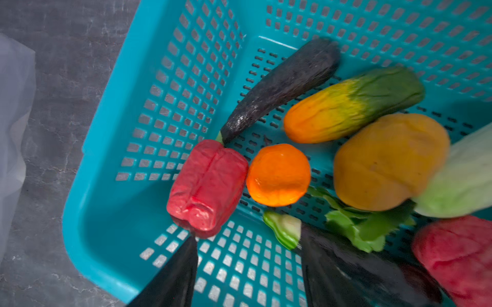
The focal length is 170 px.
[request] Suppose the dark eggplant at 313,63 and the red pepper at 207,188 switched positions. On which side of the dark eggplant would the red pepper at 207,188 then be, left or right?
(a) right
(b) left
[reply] (a)
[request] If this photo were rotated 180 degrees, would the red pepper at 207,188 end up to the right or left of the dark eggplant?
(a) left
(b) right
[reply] (b)
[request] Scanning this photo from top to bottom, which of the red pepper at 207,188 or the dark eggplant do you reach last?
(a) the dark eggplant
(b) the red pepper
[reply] (b)
